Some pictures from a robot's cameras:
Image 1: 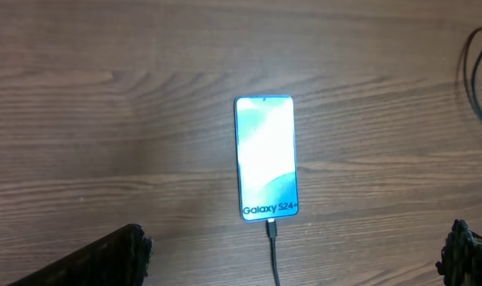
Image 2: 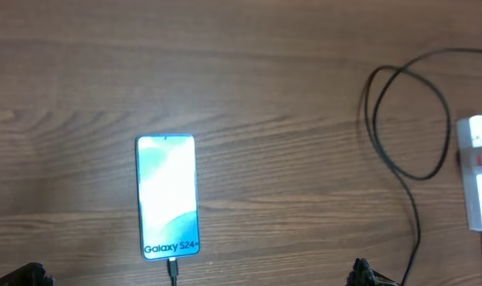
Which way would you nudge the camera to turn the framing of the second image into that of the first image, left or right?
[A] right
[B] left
B
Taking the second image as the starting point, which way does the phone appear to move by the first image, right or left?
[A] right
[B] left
A
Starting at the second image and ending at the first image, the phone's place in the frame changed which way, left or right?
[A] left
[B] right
B
